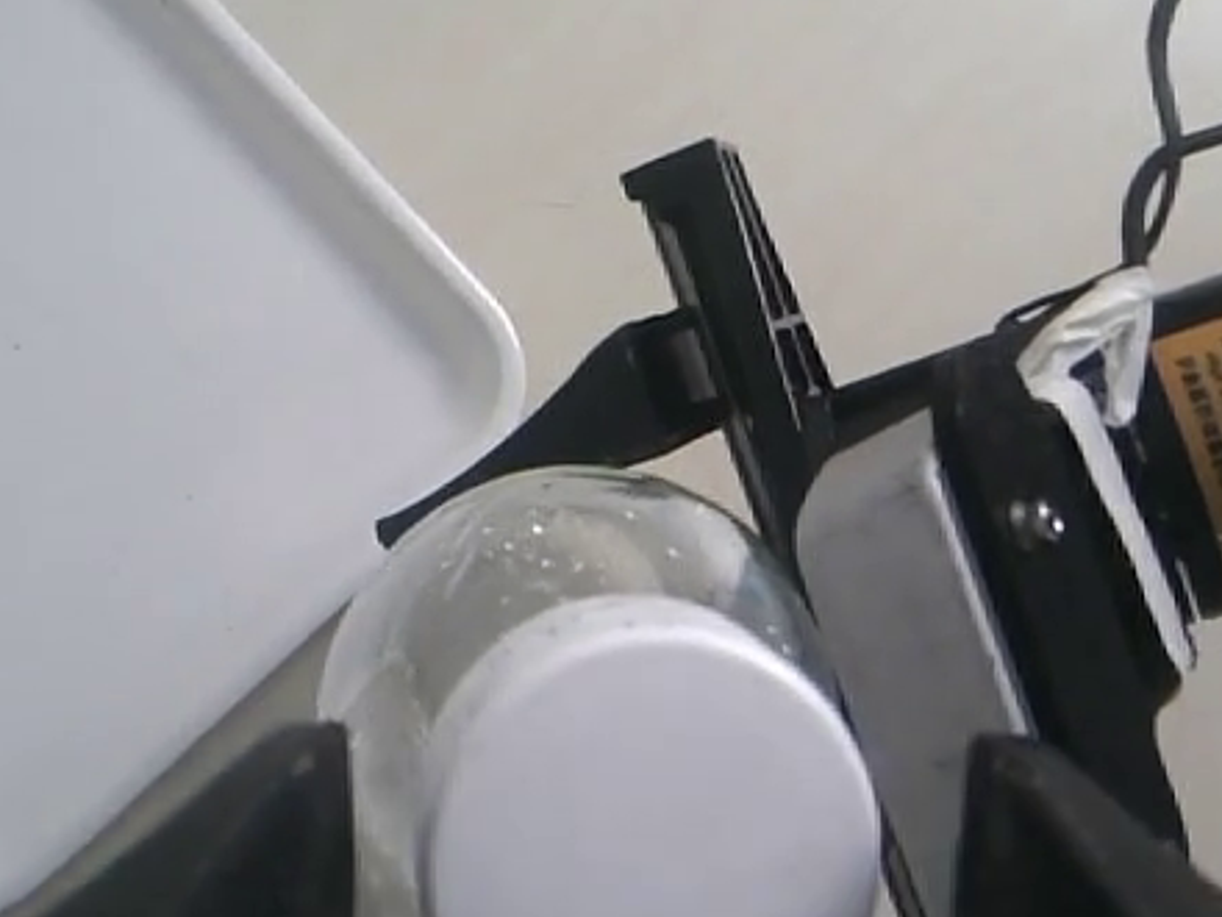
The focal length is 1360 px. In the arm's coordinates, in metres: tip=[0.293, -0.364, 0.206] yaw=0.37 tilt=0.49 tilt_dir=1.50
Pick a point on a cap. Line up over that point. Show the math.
Cap: at (648, 848)
Where the gripper would land: (676, 831)
Gap right in the image ≈ -0.003 m
Gap up in the image ≈ -0.001 m
Image right, in the arm's axes = (cos(yaw), sin(yaw)) = (cos(0.37), sin(0.37)) = (0.932, 0.362)
Image up, in the arm's axes = (-sin(yaw), cos(yaw)) = (-0.362, 0.932)
Move = gap right × image right + gap up × image up = -0.003 × (0.932, 0.362) + (-0.001) × (-0.362, 0.932) = (-0.002, -0.002) m
Goal = tip + move = (0.293, -0.364) + (-0.002, -0.002) = (0.291, -0.366) m
Distance to move = √((-0.002)² + (-0.002)²) = 0.003 m
Lined up already (within 0.02 m)? 0.003 < 0.02, so yes
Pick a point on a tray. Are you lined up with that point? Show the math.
Tray: at (54, 365)
Where the gripper would land: (676, 831)
Gap right in the image ≈ -0.096 m
Gap up in the image ≈ 0.073 m
Image right, in the arm's axes = (cos(yaw), sin(yaw)) = (cos(0.37), sin(0.37)) = (0.932, 0.362)
Image up, in the arm's axes = (-sin(yaw), cos(yaw)) = (-0.362, 0.932)
Move = gap right × image right + gap up × image up = -0.096 × (0.932, 0.362) + 0.073 × (-0.362, 0.932) = (-0.116, 0.033) m
Goal = tip + move = (0.293, -0.364) + (-0.116, 0.033) = (0.177, -0.331) m
Distance to move = √((-0.116)² + 0.033²) = 0.121 m
Lined up (within 0.02 m)? 0.121 ≥ 0.02, so no
